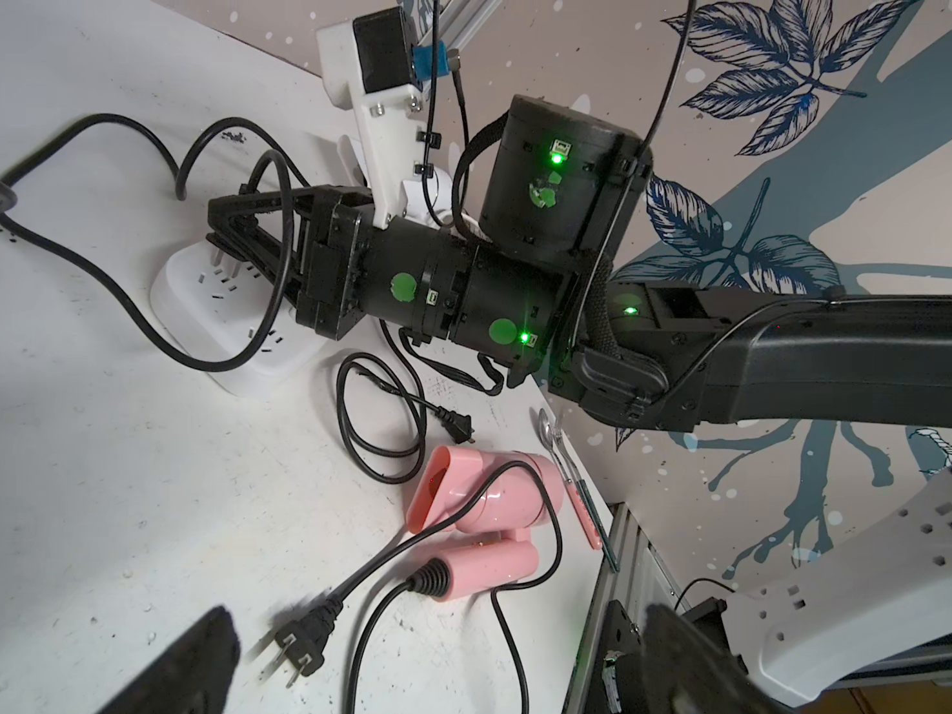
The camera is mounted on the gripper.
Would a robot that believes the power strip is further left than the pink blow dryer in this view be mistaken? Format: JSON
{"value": "no"}
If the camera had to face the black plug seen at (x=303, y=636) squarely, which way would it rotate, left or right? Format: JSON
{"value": "left"}
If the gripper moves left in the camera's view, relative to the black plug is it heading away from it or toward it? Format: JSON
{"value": "toward it"}
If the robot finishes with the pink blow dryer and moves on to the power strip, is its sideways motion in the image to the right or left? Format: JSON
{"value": "left"}
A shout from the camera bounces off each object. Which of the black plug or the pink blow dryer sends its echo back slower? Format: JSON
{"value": "the pink blow dryer"}
